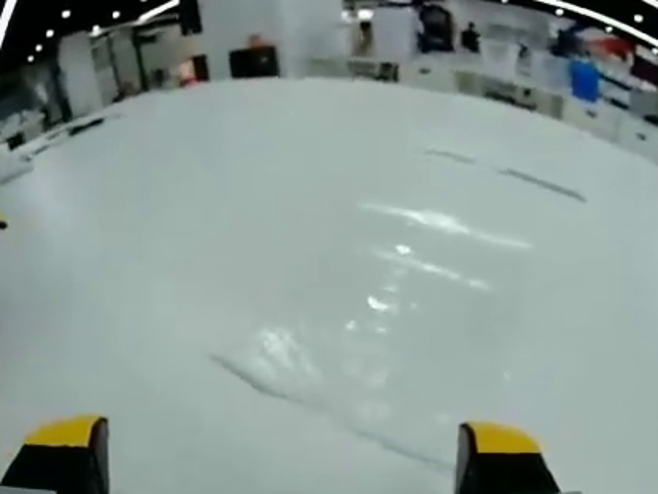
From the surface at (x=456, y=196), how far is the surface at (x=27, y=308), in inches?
17.2 inches

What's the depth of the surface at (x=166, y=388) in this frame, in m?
0.161 metres

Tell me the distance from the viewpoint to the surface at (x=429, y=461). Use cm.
13.1 centimetres

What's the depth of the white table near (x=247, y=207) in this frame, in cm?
32.8 centimetres

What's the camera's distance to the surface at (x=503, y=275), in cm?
23.9 centimetres

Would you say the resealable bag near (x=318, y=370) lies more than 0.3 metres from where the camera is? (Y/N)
N

